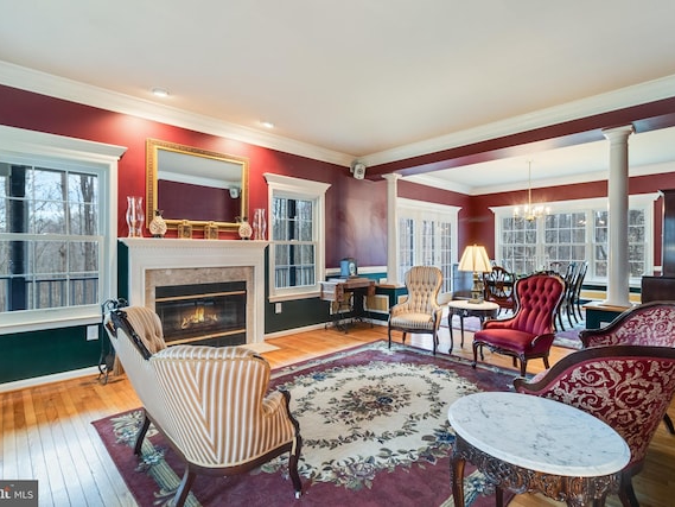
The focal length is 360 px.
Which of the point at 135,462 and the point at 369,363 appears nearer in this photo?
the point at 135,462

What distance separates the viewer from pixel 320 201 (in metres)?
5.78

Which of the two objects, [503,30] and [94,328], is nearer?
[503,30]

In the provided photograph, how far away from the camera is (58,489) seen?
191 cm

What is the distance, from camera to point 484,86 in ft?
11.7

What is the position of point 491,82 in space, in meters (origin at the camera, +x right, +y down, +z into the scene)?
(1.49, -1.65, 3.48)

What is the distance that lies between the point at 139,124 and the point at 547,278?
15.4 feet

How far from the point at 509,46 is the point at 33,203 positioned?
451cm

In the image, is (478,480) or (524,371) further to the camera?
(524,371)

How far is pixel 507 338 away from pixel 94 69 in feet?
15.1

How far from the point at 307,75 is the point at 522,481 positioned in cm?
337

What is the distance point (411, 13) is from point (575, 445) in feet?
8.72

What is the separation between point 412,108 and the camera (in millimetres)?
4149

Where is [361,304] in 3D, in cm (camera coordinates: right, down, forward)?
(42, 90, 635)

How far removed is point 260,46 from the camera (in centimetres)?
290

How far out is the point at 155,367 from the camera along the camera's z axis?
5.09ft

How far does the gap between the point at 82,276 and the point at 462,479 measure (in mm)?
3928

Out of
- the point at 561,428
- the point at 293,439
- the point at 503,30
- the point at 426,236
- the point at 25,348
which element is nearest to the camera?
the point at 561,428

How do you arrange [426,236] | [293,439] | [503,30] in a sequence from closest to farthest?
1. [293,439]
2. [503,30]
3. [426,236]

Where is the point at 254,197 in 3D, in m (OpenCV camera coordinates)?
(-1.14, -0.77, 4.95)

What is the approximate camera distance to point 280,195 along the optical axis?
536 cm

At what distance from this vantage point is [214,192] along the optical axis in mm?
4570

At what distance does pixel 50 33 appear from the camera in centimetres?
273
